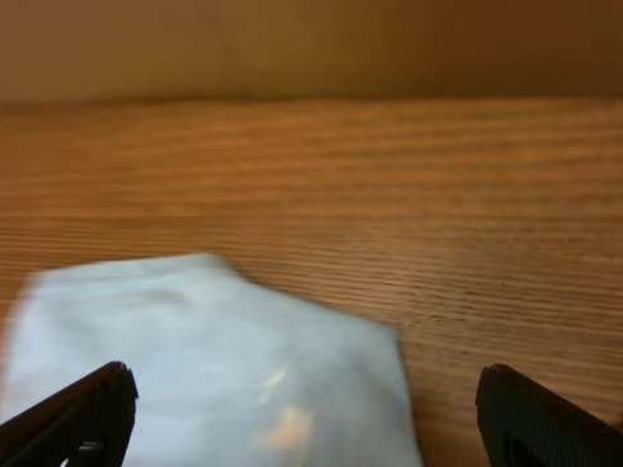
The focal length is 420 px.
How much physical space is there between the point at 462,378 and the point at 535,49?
0.15 m

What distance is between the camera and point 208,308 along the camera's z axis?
0.20 metres

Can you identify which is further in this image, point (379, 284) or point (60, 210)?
point (60, 210)

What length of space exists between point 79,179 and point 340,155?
0.15m

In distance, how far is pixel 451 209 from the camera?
0.650 feet

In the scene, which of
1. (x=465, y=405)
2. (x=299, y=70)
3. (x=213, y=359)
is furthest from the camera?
(x=299, y=70)

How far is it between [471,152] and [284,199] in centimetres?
9.5

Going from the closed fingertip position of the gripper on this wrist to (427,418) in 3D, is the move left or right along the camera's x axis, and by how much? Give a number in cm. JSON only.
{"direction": "right", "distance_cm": 4.8}

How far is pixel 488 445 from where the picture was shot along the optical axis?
9.1 cm

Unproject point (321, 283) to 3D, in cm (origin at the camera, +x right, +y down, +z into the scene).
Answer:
(0.4, 2.3, 19.6)

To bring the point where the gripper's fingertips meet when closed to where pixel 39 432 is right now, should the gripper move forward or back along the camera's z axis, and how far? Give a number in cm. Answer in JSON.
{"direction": "back", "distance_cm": 3.3}

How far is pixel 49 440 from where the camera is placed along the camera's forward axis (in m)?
0.06

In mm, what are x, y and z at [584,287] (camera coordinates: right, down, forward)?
(115, 23, 177)

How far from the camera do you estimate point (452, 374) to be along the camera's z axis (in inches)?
6.84

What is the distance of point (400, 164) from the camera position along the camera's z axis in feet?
0.69

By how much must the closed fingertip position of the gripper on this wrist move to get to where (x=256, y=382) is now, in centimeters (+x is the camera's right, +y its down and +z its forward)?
(-2.3, 3.1, 9.1)

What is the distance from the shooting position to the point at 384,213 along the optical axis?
203mm

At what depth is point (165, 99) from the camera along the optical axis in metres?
0.25

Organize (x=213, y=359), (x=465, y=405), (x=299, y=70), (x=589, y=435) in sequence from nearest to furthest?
1. (x=589, y=435)
2. (x=465, y=405)
3. (x=213, y=359)
4. (x=299, y=70)

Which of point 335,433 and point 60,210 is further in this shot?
point 60,210

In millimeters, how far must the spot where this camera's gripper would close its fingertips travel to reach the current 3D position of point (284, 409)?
94

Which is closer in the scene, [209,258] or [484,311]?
[484,311]

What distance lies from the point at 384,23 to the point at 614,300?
0.497ft

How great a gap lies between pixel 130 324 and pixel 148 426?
1.87 inches

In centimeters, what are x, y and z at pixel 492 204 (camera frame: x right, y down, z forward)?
(8.4, -1.4, 19.6)

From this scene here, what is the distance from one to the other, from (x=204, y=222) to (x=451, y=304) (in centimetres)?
12.6

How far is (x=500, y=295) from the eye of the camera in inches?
7.15
